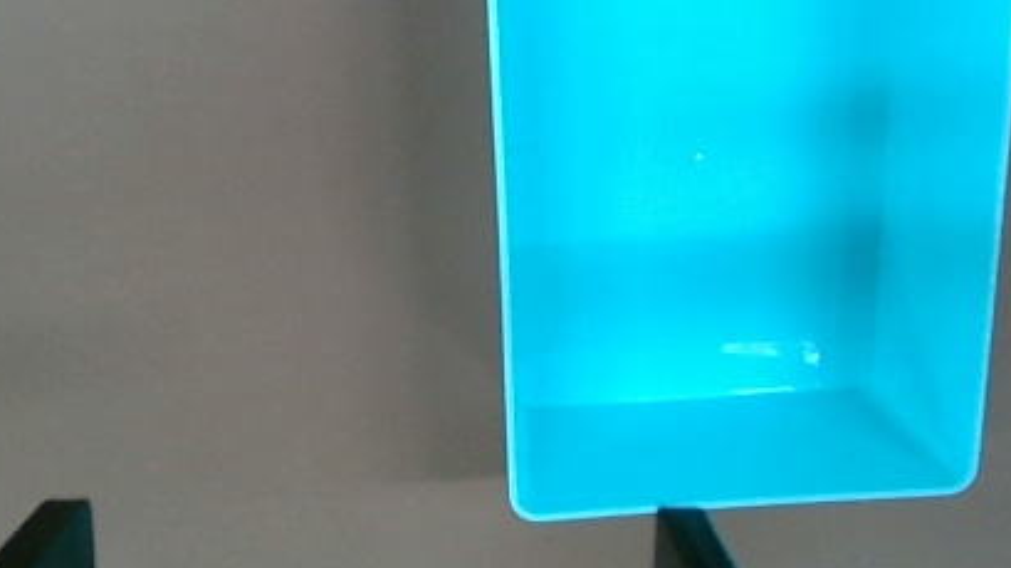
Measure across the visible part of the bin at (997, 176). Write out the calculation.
True size ≈ 22.7 cm
Edge pixels: (497, 193), (1006, 171)
Size in the image = sqrt((1006 - 497)^2 + (193 - 171)^2) = 509 px
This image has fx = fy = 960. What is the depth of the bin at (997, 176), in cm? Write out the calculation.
Depth = focal length * true size / size in the image = 960 * 22.7 / 509 = 42.8 cm
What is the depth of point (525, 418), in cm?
50.7
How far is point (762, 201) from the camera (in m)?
0.500
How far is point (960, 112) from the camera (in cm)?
42.3
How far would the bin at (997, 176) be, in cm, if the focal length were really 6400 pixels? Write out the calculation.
Depth = focal length * true size / size in the image = 6400 * 22.7 / 509 = 285.4 cm
